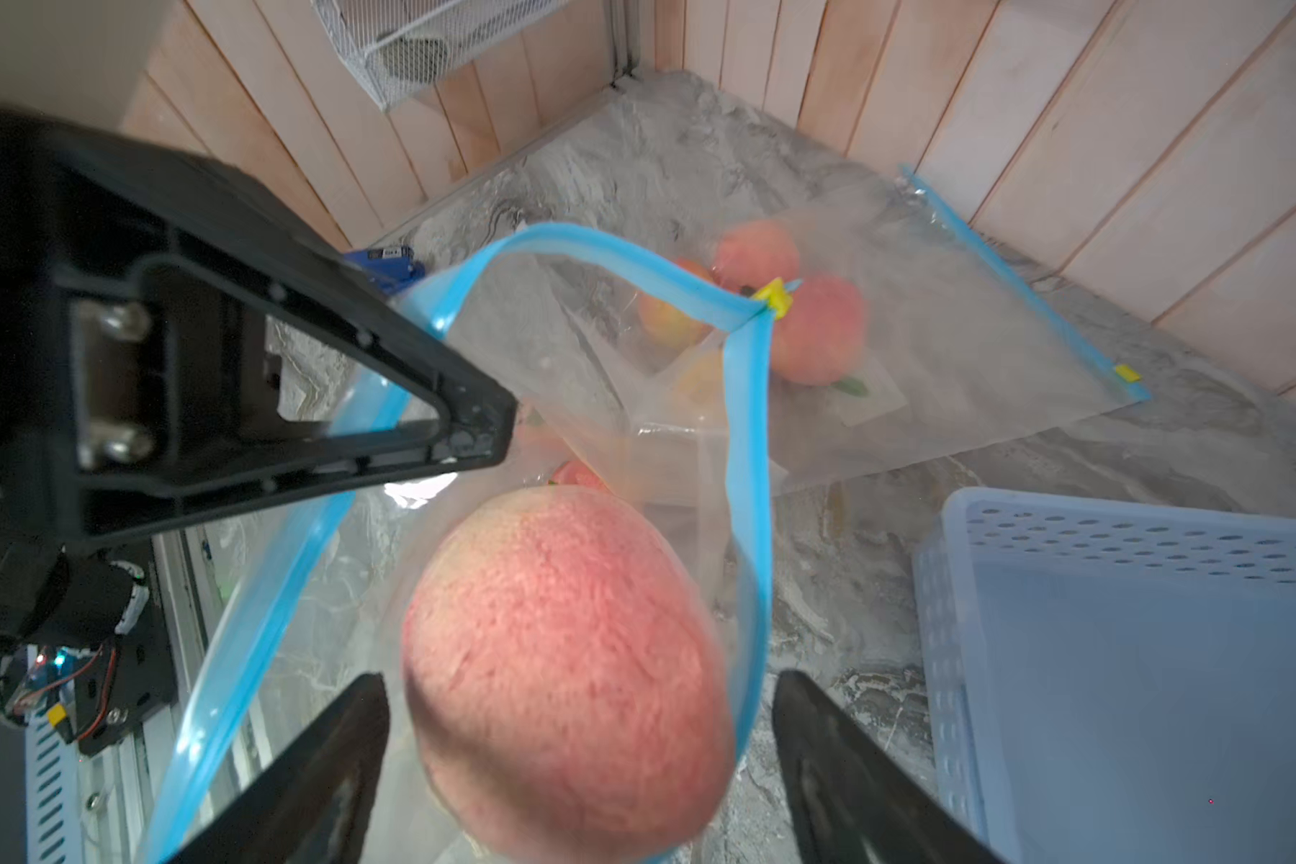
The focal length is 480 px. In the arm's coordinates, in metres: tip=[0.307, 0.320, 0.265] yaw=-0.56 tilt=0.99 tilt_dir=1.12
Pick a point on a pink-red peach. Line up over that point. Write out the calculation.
Pink-red peach: pixel (561, 673)
Where the gripper would land: (584, 701)
Error right in the picture ≈ -0.001 m
Error up in the picture ≈ 0.003 m
Picture right, in the arm's axes = (cos(yaw), sin(yaw)) = (cos(-0.56), sin(-0.56)) = (0.847, -0.531)
Picture up, in the arm's axes = (-sin(yaw), cos(yaw)) = (0.531, 0.847)
Move = error right * picture right + error up * picture up = -0.001 * (0.847, -0.531) + 0.003 * (0.531, 0.847) = (0.001, 0.003) m
Target = tip + move = (0.307, 0.320) + (0.001, 0.003) = (0.308, 0.323) m
Length of the move = sqrt(0.001^2 + 0.003^2) = 0.003 m
Lined up before the move (within 0.02 m)? 0.003 < 0.02, so yes
